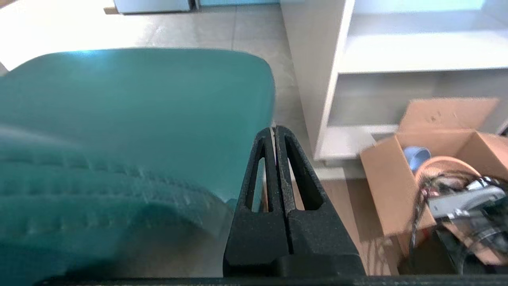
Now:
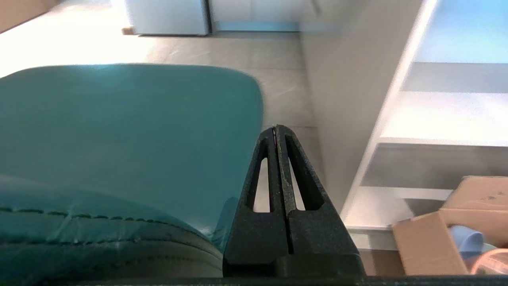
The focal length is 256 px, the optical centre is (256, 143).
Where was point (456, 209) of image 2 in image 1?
[408, 132]
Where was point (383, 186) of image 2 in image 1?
[353, 126]
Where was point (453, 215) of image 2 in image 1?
[406, 137]
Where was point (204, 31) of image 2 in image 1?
[188, 7]
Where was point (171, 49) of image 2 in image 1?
[156, 26]
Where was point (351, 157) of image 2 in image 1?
[319, 94]
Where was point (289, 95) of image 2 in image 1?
[271, 60]
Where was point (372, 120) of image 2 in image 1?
[329, 55]
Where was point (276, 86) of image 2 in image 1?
[259, 53]
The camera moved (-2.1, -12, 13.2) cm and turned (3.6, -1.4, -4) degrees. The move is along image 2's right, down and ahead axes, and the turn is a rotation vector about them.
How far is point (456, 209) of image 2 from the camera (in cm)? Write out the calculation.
Match in image 1: (408, 132)
Lens distortion: small
With the camera's turn undone = (408, 132) rotated by (-3.6, 1.4, 4) degrees = (417, 159)
Parallax in y = 159 − 209 = -50 px
Pixels from centre = 159 − 143 = 16 px
Depth = (focal length × move down − pixels from centre × move ahead) ÷ parallax = (256 × (-12) − 16 × 13.2) ÷ (-50) = (-3072 − 211.2) ÷ (-50) = -3283.2 ÷ (-50) = 65.7 cm
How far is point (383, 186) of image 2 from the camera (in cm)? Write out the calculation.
Match in image 1: (353, 126)
Lens distortion: small
With the camera's turn undone = (353, 126) rotated by (-3.6, 1.4, 4) degrees = (360, 149)
Parallax in y = 149 − 186 = -37 px
Pixels from centre = 149 − 143 = 6 px
Depth = (focal length × move down − pixels from centre × move ahead) ÷ parallax = (256 × (-12) − 6 × 13.2) ÷ (-37) = (-3072 − 79.2) ÷ (-37) = -3151.2 ÷ (-37) = 85.2 cm
